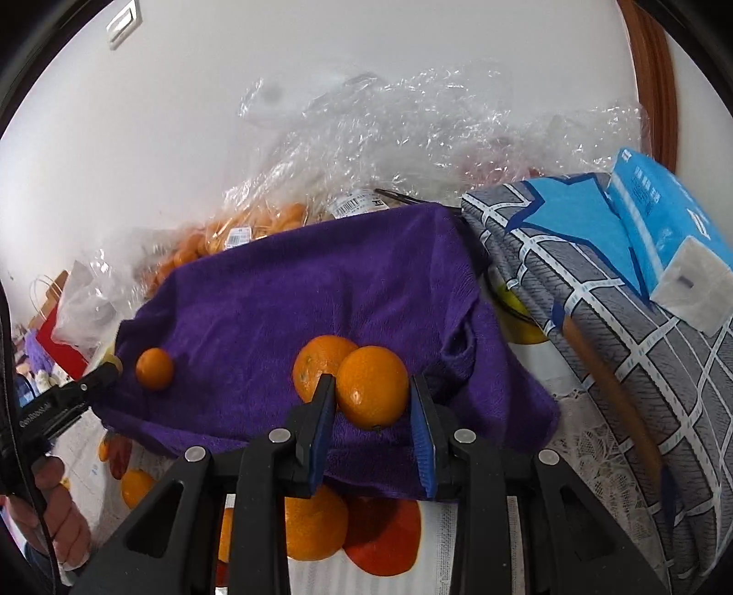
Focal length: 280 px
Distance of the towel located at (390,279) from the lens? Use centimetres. 21.6
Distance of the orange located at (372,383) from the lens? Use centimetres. 10.6
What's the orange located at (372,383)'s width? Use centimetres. 2.9
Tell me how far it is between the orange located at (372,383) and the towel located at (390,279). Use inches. 4.8
